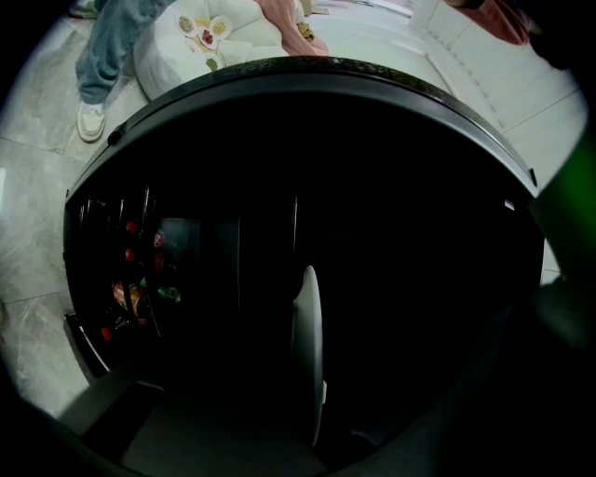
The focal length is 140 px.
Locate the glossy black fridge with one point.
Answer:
(372, 168)

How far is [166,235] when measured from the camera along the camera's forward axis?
31.6cm
